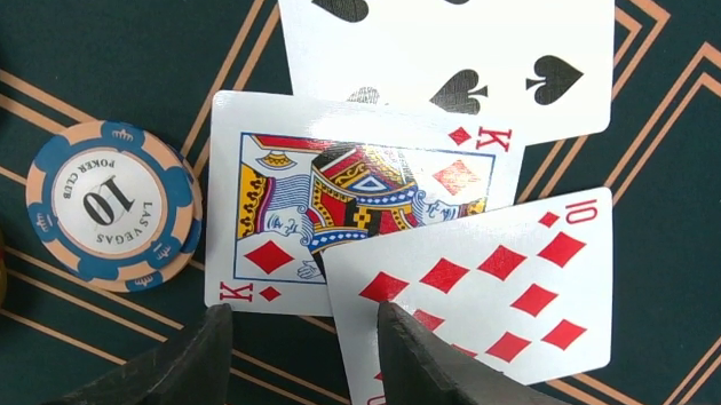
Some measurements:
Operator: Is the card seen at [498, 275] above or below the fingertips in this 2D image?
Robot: above
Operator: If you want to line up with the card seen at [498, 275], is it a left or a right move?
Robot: right
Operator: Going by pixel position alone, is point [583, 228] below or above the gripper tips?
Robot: above
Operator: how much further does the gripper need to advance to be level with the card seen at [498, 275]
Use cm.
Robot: 1.6 cm
